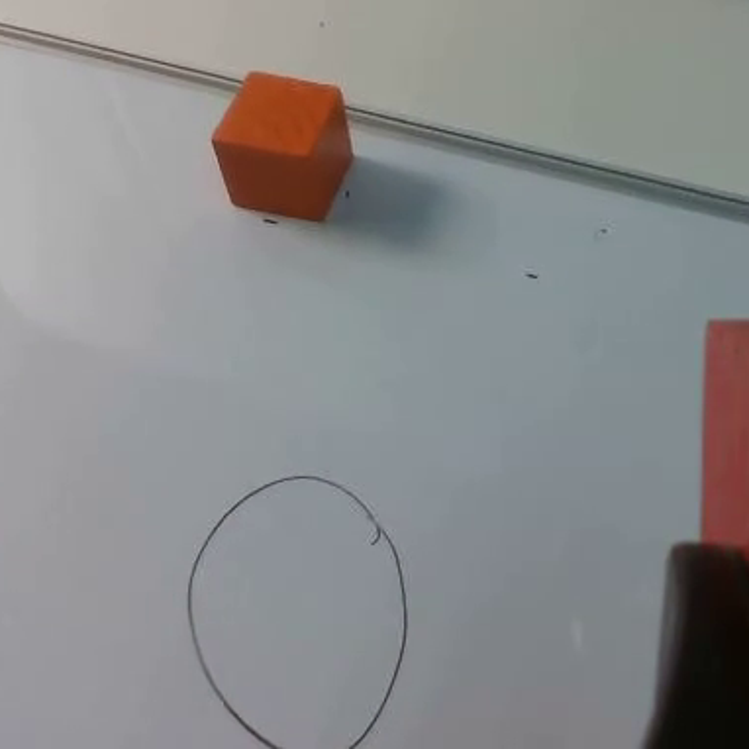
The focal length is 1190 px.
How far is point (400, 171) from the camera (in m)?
0.634
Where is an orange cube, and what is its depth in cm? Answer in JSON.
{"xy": [283, 136], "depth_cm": 57.7}
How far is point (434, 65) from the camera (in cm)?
68.6
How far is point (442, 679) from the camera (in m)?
0.486
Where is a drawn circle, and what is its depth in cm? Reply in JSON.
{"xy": [295, 577], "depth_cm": 50.8}
